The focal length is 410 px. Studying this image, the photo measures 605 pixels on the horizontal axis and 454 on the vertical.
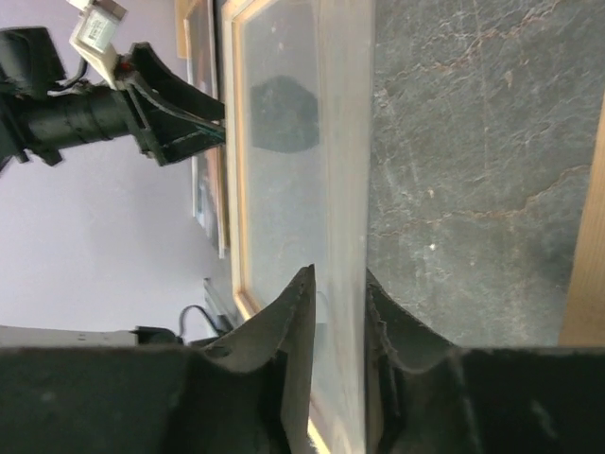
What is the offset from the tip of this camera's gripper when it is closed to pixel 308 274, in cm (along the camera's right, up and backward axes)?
(-0.9, 0.2, 1.6)

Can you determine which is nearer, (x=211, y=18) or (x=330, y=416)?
(x=330, y=416)

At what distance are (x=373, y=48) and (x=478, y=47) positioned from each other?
0.247 ft

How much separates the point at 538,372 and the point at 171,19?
0.963m

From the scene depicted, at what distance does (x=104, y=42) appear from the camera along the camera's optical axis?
0.396 meters

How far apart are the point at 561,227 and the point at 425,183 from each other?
6.8 cm

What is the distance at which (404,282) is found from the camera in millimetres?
202

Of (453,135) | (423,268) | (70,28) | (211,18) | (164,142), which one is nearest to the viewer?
(453,135)

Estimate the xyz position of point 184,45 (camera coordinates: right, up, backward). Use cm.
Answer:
(-23.4, 36.3, -84.1)

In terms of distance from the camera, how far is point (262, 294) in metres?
0.464

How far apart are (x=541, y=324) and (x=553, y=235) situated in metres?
0.031

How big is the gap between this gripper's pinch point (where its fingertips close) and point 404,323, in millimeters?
61

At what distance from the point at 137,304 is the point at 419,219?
83.9cm

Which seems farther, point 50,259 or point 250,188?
point 50,259

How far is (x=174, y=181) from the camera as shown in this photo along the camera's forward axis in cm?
89.9

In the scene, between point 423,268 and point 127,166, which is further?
point 127,166

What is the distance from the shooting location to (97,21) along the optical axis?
38.1 centimetres

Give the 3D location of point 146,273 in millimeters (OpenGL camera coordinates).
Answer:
(-331, -100, -901)

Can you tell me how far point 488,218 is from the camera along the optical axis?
0.147 meters

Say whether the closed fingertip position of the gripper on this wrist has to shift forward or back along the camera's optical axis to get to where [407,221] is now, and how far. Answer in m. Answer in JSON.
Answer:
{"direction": "forward", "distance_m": 0.045}

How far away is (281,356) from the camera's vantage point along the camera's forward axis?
7.0cm

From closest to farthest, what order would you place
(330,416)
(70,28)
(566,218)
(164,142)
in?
1. (566,218)
2. (330,416)
3. (164,142)
4. (70,28)

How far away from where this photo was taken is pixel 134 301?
0.900 metres

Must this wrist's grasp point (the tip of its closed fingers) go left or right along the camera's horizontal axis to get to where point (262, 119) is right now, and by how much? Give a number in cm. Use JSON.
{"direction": "left", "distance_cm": 5.0}

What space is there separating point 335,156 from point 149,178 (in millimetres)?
707

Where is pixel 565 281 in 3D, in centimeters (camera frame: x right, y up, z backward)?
(8.2, -1.7, -11.9)

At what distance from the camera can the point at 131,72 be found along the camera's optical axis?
0.419 m
